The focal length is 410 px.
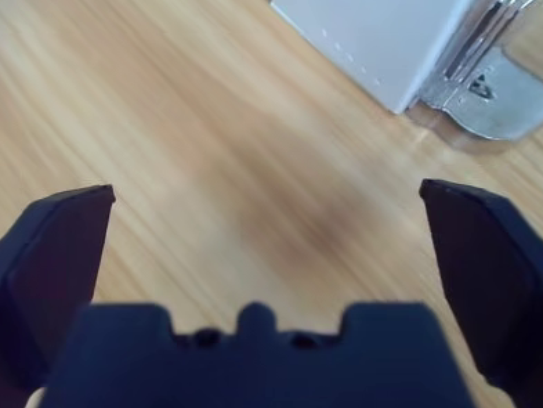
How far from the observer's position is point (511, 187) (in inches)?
10.38

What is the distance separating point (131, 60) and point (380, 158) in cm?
18.8

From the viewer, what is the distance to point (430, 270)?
0.25 meters

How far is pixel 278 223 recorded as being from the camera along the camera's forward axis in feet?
0.86

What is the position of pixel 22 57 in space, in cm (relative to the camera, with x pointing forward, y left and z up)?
(29.6, 18.4, 10.8)

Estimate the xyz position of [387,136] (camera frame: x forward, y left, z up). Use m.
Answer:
(0.274, -0.076, 0.045)

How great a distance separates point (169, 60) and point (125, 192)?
0.10 meters

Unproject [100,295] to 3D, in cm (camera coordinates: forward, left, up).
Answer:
(25.5, 10.8, -5.8)

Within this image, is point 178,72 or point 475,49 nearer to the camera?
point 475,49

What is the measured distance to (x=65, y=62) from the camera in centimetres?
29.4

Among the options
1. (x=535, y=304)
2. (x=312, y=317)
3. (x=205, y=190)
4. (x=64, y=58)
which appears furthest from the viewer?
(x=64, y=58)

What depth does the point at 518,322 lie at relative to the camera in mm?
80

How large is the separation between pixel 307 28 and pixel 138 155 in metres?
0.14

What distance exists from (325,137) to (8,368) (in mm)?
229

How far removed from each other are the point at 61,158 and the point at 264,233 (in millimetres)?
149

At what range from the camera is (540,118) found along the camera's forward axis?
0.727 ft

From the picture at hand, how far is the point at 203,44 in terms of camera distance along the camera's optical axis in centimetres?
29.4

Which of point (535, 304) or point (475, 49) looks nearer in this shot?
point (535, 304)

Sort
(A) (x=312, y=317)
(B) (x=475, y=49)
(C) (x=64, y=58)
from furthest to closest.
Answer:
(C) (x=64, y=58) → (A) (x=312, y=317) → (B) (x=475, y=49)

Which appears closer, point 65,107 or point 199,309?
point 199,309

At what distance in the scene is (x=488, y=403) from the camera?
224 mm

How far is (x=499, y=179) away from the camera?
26.5cm

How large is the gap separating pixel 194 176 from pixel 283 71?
9.7cm
